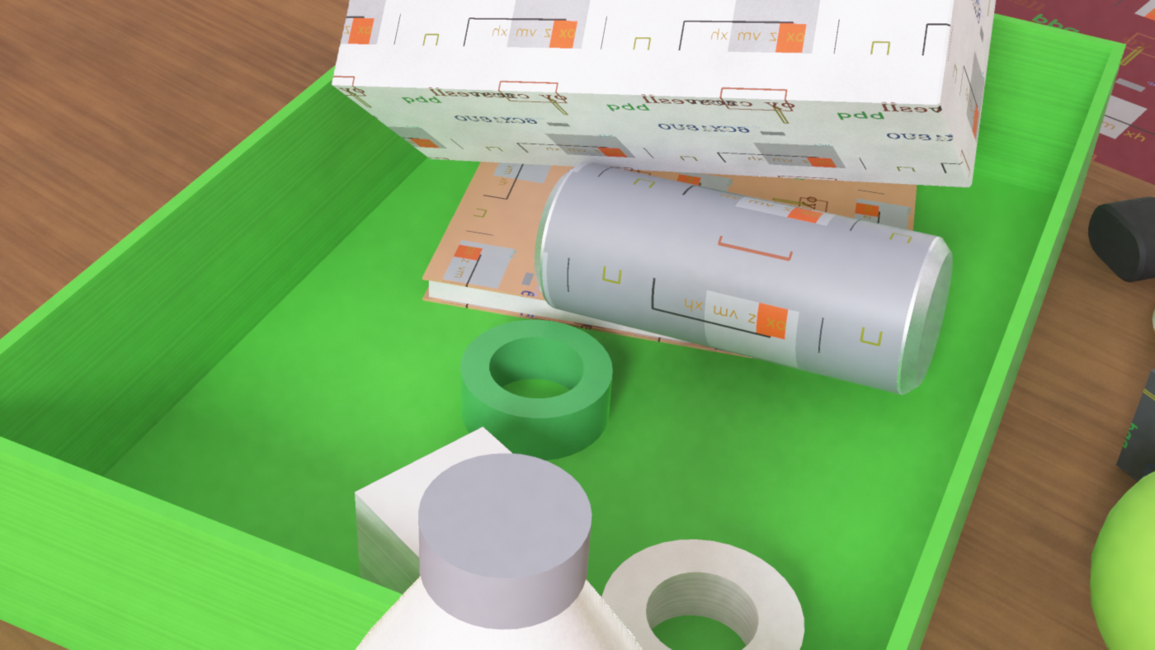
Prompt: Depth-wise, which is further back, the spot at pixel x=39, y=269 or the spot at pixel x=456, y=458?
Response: The spot at pixel x=39, y=269

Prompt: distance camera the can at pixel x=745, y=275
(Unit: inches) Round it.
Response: Roughly 19 inches

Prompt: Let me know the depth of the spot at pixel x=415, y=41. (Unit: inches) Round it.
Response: Roughly 20 inches

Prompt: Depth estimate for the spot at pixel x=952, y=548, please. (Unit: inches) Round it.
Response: Roughly 18 inches

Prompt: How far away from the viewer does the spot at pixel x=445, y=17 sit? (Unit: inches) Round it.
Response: Roughly 20 inches

